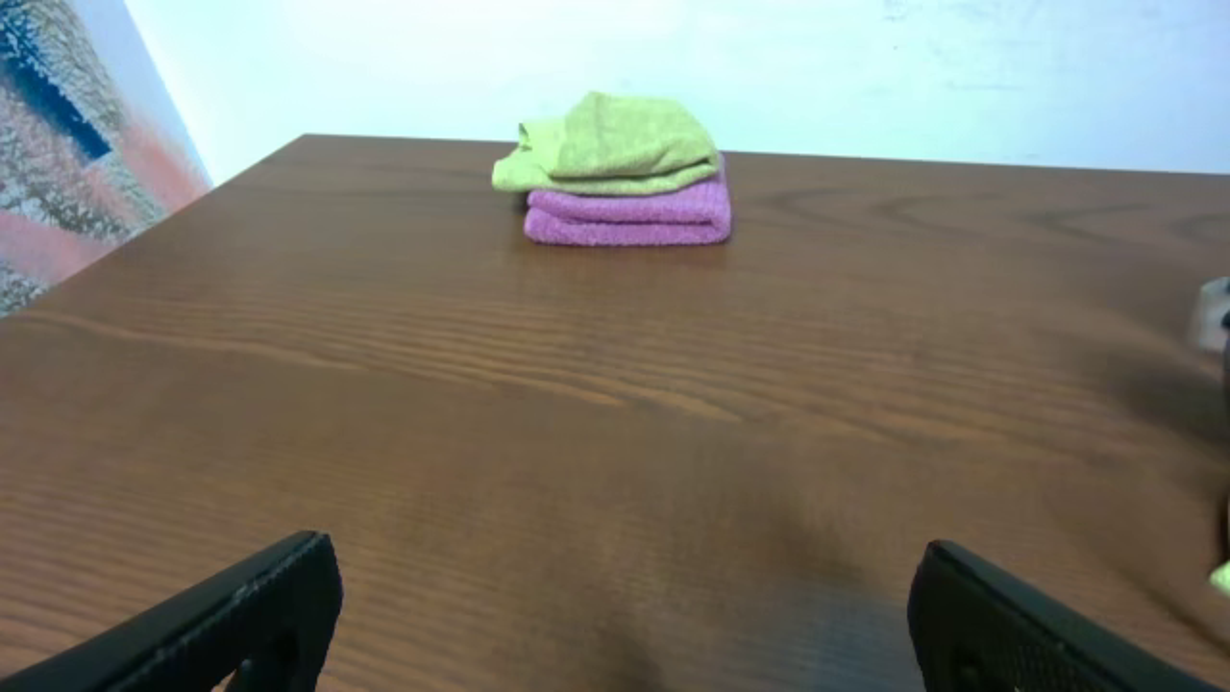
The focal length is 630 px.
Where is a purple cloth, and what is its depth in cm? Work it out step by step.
Pixel: (681, 218)
Edges: (525, 230), (729, 203)
Span in the image = sqrt((729 - 525)^2 + (230 - 203)^2) = 206 px
True span ≈ 14.8 cm
Distance from the camera = focal length * true span / span in the image = 630 * 14.8 / 206 = 45.3 cm
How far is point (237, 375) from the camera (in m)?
0.37
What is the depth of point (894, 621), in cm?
23.5
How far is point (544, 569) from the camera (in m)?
0.26
